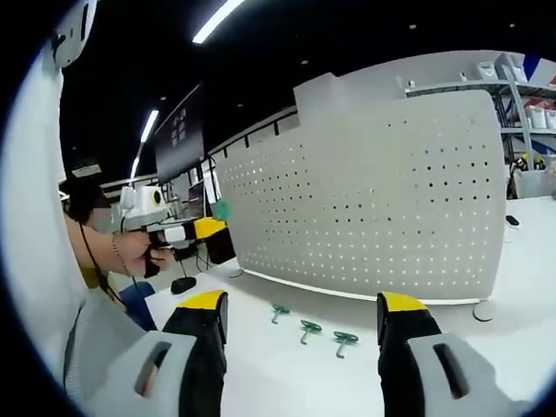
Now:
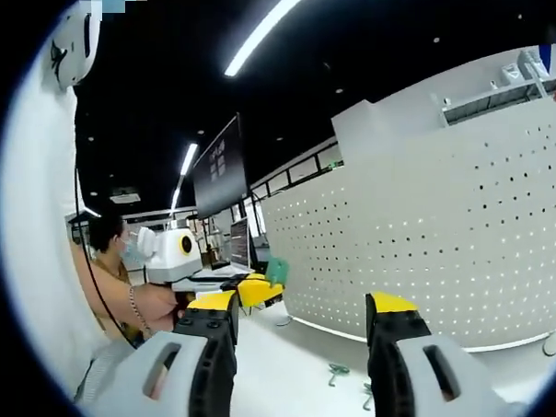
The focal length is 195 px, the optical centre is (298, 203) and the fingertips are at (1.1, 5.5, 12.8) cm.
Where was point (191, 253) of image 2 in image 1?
[160, 204]
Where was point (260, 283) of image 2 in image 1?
[211, 221]
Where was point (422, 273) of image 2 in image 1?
[369, 238]
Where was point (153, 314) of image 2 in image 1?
[131, 255]
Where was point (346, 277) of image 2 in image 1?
[297, 237]
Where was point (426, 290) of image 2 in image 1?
[376, 253]
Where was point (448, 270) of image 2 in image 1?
[395, 236]
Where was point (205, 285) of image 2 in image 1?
[171, 225]
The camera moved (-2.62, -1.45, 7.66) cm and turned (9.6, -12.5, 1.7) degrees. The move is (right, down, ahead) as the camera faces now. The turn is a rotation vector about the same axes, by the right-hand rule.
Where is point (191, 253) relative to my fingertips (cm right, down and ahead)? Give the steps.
Match in image 1: (160, 204)
Lens distortion: too large to triangulate
Depth ~ 22.6 cm
Right of the camera ~ -14.3 cm
Down from the camera ~ 6.7 cm
Offset = (right, down, depth) - fingertips = (-14.3, 6.7, 22.6) - (1.1, 5.5, 12.8) = (-15.4, 1.2, 9.8) cm
Is that point where the fingertips would close? no
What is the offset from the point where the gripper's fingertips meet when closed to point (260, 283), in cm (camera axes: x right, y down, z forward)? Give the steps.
Match in image 1: (211, 221)
Lens distortion: too large to triangulate
Depth ~ 19.7 cm
Right of the camera ~ -4.1 cm
Down from the camera ~ 8.7 cm
Offset = (right, down, depth) - fingertips = (-4.1, 8.7, 19.7) - (1.1, 5.5, 12.8) = (-5.2, 3.2, 6.9) cm
Is that point where the fingertips would close? no
